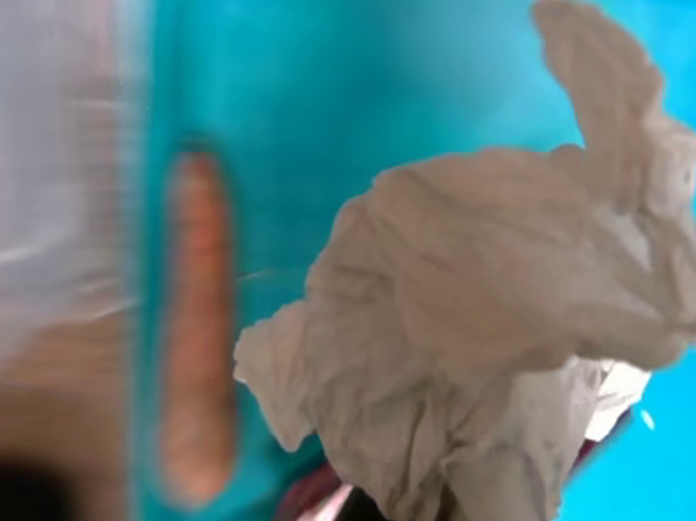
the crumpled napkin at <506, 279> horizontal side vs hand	Right
